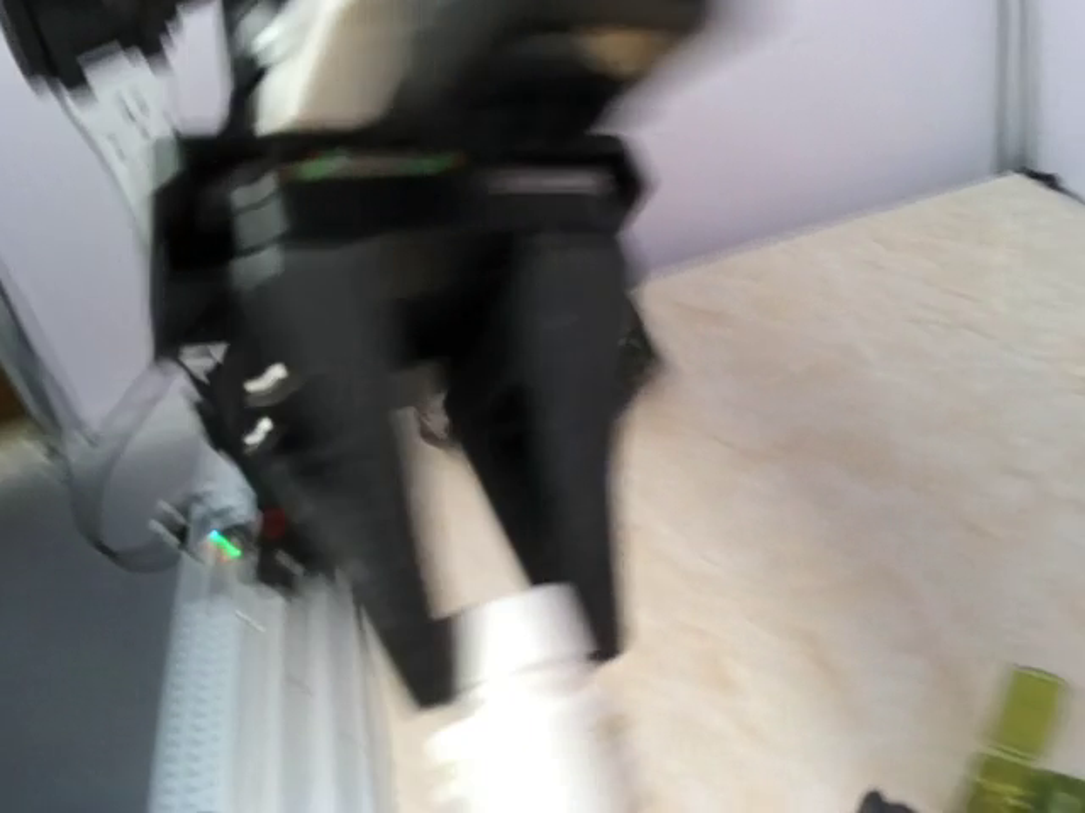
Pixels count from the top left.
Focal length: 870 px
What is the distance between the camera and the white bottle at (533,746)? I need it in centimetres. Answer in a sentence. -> The z-distance from the camera to the white bottle at (533,746) is 13.4 centimetres.
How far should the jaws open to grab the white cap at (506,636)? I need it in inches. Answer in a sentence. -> The estimated width of the white cap at (506,636) is 0.5 inches.
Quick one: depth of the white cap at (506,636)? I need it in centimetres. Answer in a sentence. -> The white cap at (506,636) has a depth from the camera of 14.2 centimetres.
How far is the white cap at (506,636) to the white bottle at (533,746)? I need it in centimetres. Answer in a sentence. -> Between the white cap at (506,636) and the white bottle at (533,746), the distance is 1.9 centimetres.
